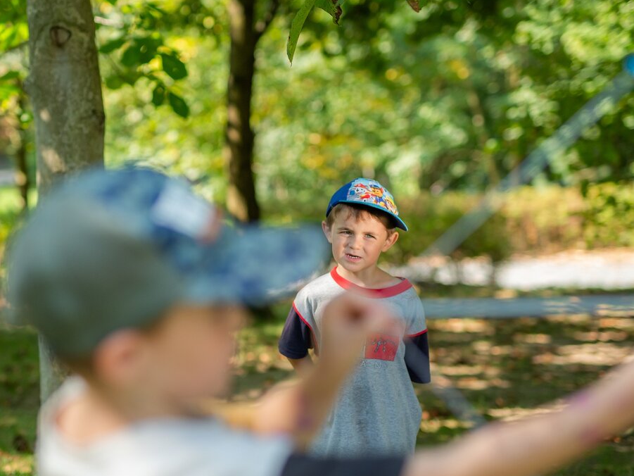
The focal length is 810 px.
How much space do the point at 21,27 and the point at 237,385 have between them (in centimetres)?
370

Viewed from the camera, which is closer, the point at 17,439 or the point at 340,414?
the point at 340,414

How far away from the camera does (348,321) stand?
4.69 ft

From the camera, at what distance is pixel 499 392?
726 centimetres

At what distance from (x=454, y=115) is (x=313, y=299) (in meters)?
21.3

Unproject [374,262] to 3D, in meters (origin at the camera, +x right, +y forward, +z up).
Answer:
(0.23, 3.28, -0.10)

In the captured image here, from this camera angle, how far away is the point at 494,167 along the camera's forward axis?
803 inches

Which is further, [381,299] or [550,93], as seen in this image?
[550,93]

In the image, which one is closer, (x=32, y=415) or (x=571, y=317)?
(x=32, y=415)

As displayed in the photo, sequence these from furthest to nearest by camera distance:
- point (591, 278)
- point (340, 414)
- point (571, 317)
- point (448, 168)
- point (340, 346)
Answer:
point (448, 168)
point (591, 278)
point (571, 317)
point (340, 414)
point (340, 346)

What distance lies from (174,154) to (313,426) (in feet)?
48.0

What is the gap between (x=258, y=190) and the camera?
85.4 feet

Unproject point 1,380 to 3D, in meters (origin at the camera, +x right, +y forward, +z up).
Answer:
(-2.91, 7.41, -1.32)

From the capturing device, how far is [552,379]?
7744mm

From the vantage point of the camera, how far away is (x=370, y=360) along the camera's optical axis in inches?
123

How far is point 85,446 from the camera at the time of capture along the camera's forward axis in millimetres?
1248

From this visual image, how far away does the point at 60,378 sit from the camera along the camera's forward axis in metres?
3.95

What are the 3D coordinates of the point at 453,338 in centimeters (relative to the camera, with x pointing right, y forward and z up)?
(163, 971, -120)

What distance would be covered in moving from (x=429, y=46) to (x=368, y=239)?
19.3 metres

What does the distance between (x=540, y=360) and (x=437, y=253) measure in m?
4.73

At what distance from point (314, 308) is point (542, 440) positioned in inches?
78.2

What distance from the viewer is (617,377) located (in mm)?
1271

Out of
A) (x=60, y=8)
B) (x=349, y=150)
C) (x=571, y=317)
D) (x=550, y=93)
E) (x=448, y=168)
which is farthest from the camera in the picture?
(x=448, y=168)
